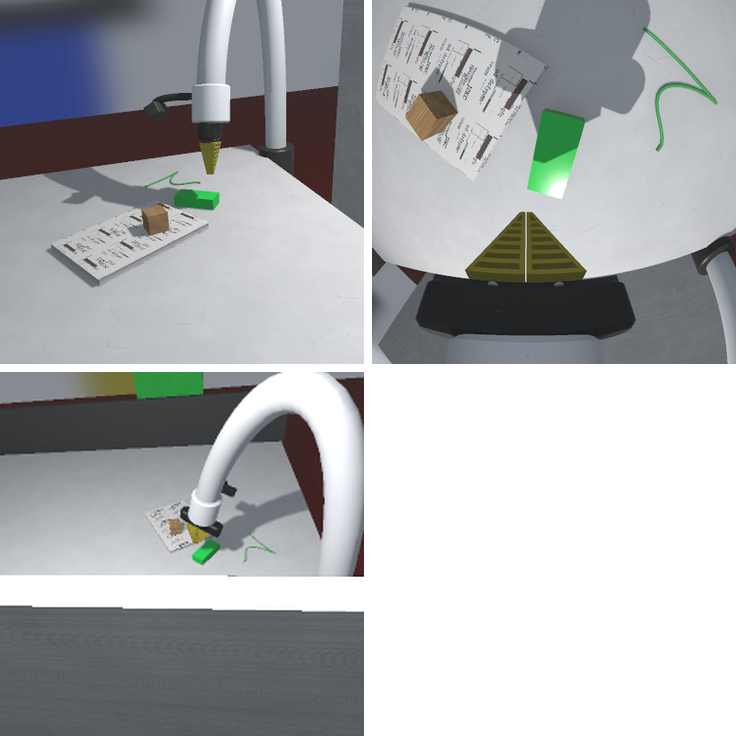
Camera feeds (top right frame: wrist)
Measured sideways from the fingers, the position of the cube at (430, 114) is 9.0 centimetres left.
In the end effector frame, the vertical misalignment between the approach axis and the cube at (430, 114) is 7.9 centimetres up.
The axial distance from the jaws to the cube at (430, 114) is 4.8 centimetres.
